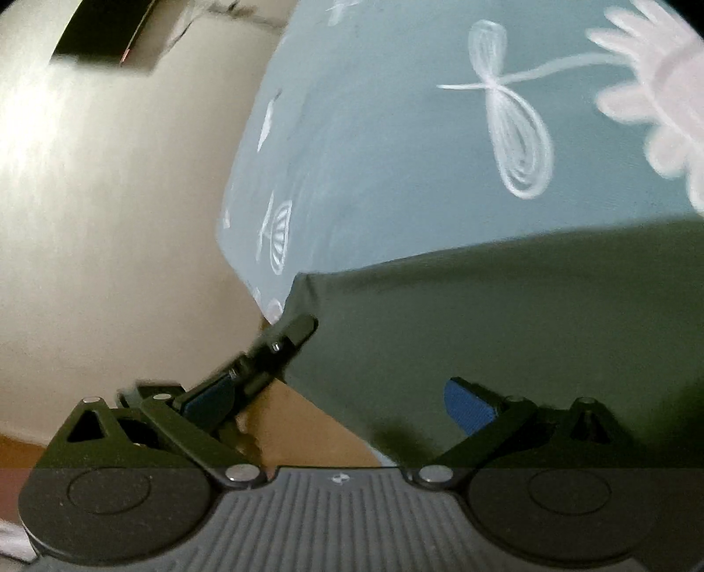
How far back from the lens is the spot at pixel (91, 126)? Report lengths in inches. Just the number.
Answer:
40.3
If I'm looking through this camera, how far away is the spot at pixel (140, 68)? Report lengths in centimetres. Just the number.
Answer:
102.8
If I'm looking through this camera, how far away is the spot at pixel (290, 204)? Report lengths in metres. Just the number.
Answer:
0.453
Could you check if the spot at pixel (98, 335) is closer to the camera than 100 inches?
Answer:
yes
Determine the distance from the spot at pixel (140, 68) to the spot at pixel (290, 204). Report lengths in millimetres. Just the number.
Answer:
1419
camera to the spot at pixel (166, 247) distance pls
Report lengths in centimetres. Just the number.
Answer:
140.2
